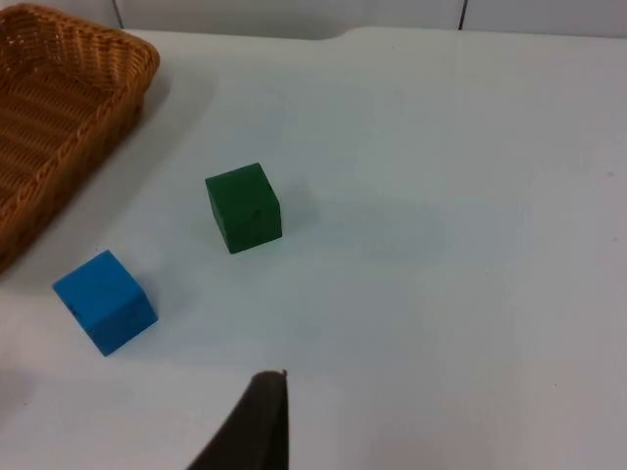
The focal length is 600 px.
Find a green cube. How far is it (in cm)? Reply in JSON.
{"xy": [243, 207], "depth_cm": 47.8}
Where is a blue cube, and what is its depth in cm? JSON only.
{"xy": [106, 300], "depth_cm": 43.4}
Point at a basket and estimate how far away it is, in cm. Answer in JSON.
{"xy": [58, 167], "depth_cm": 48.6}
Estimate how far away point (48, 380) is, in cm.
45.3
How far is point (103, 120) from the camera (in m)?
0.514
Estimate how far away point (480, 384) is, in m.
0.444
